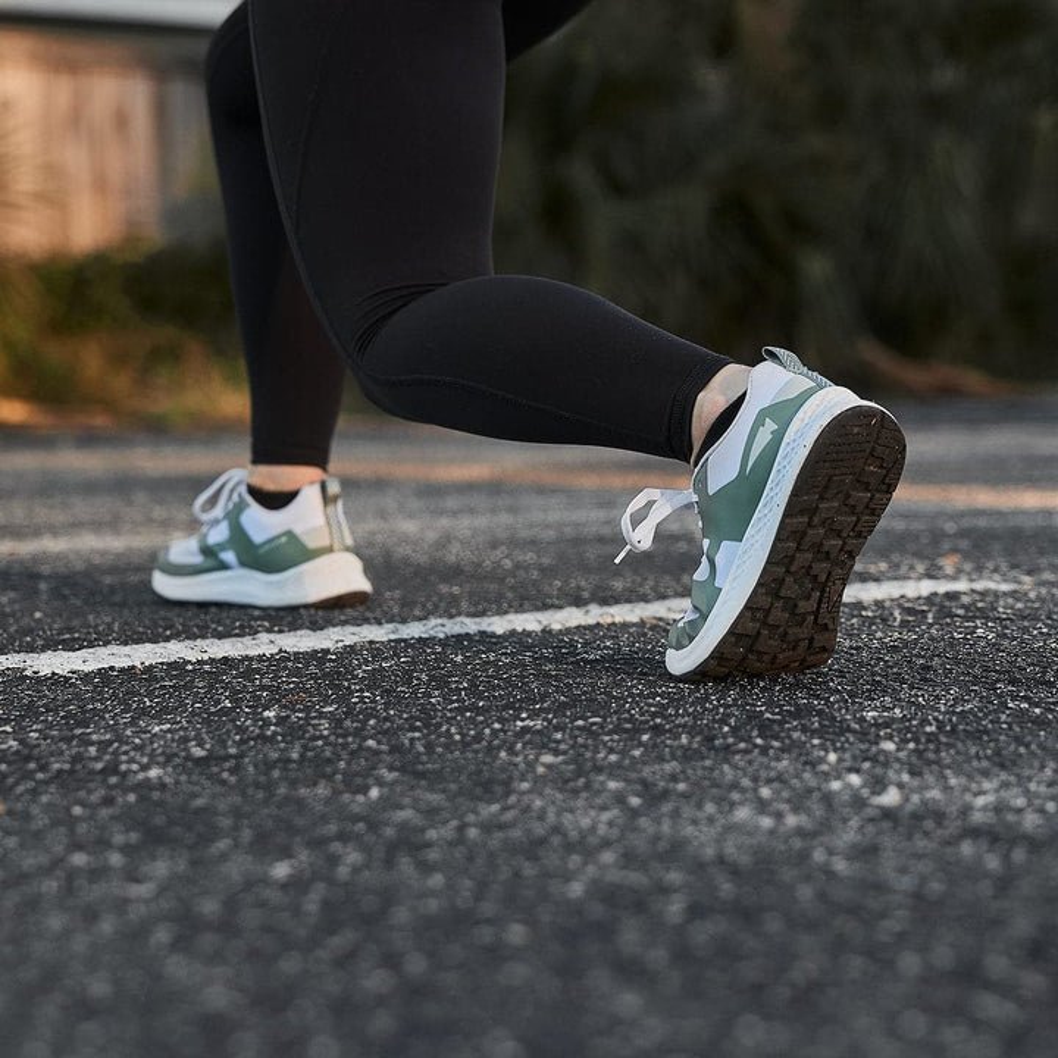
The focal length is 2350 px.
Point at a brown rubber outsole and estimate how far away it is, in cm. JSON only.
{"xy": [813, 551], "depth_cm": 179.9}
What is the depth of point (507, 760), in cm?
165.7
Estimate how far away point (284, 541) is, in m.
2.33
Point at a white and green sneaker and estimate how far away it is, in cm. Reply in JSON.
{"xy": [776, 522], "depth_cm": 177.7}
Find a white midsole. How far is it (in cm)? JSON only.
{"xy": [763, 525], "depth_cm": 178.3}
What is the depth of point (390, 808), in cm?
155.6
